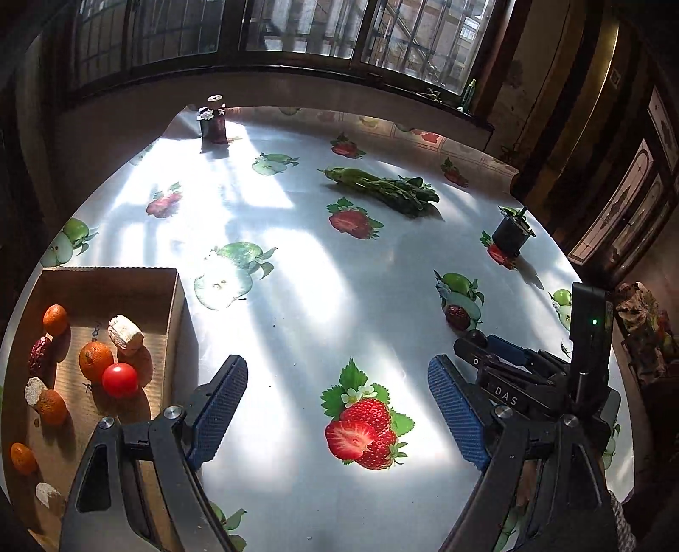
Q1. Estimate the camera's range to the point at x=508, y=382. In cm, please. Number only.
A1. 14.5

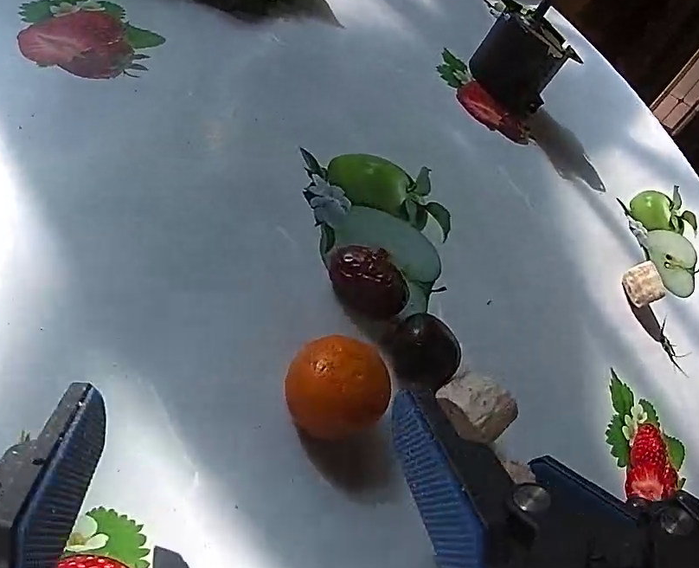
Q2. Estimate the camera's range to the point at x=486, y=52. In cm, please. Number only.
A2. 34.7

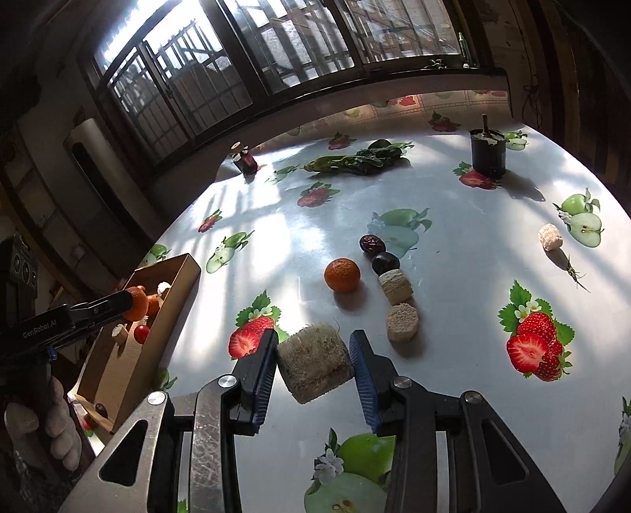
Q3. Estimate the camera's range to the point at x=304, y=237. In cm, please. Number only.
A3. 31.9

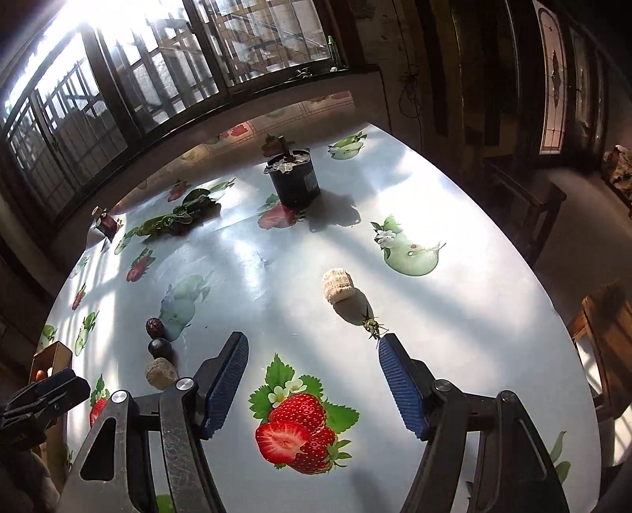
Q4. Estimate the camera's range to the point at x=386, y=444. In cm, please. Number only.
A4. 12.0

